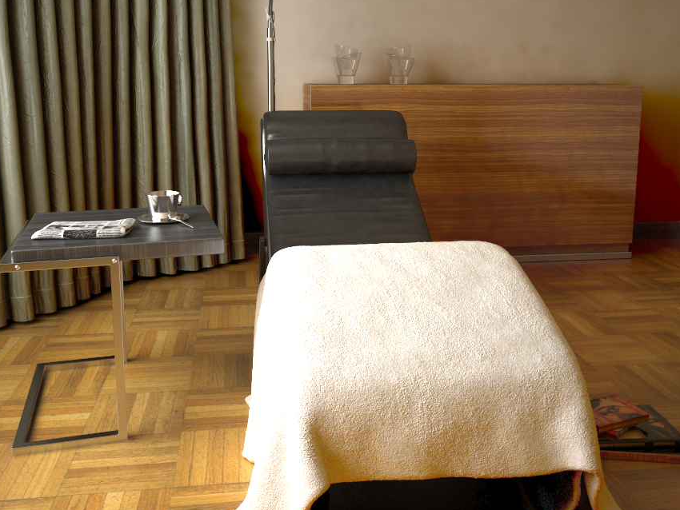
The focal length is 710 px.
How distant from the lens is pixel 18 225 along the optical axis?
261 centimetres

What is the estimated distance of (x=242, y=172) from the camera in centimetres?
374

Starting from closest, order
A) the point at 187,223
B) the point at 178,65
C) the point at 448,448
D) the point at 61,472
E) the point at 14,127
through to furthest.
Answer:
the point at 448,448, the point at 61,472, the point at 187,223, the point at 14,127, the point at 178,65

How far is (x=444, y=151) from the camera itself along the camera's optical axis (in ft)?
11.2

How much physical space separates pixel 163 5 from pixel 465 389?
235 centimetres

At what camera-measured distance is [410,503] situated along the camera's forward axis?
163cm

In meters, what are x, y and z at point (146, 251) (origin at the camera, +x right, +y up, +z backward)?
(-0.49, 0.01, -1.81)

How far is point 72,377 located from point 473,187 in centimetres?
206

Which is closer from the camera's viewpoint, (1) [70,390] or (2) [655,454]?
(2) [655,454]

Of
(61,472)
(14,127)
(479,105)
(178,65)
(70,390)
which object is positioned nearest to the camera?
(61,472)

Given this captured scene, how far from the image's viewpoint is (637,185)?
409cm

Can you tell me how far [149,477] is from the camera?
1726 millimetres

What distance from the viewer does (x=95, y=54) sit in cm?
287

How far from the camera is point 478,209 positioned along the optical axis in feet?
11.5

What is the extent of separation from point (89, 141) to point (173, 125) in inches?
18.3

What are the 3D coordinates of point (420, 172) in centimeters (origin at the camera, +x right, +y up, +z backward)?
(39, 40, -343)

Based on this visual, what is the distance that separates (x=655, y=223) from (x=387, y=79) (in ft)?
5.96

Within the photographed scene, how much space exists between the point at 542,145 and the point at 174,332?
78.8 inches

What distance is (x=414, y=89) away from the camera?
10.9ft

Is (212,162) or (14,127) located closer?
(14,127)

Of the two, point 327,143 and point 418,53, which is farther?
point 418,53

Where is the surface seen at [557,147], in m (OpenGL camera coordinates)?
(1.08, 0.54, -3.50)

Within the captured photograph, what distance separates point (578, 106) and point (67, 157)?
240cm
